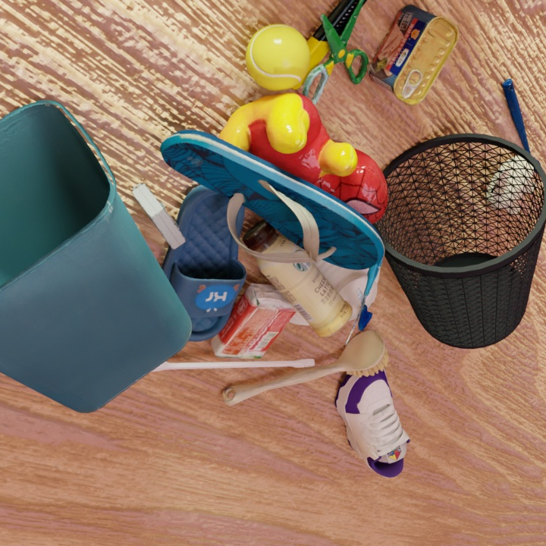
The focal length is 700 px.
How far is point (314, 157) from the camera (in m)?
0.728
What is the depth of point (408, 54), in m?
0.768
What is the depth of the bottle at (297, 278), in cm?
85.7
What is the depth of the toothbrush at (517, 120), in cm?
100.3
